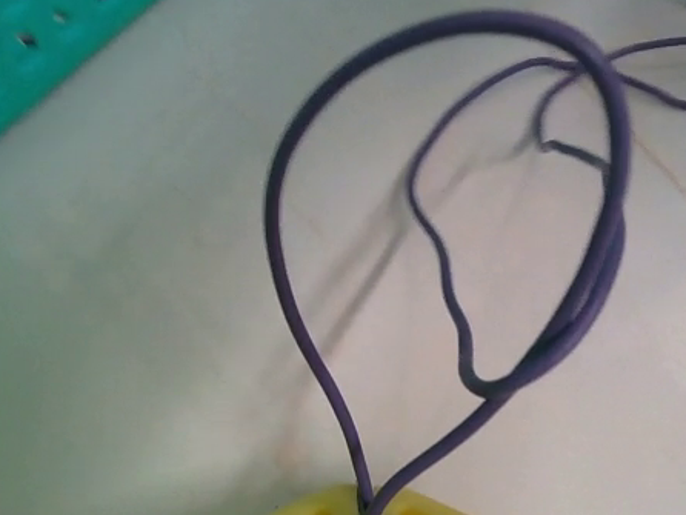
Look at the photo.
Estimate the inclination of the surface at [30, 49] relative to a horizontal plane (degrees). 75
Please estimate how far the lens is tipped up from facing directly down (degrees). 30
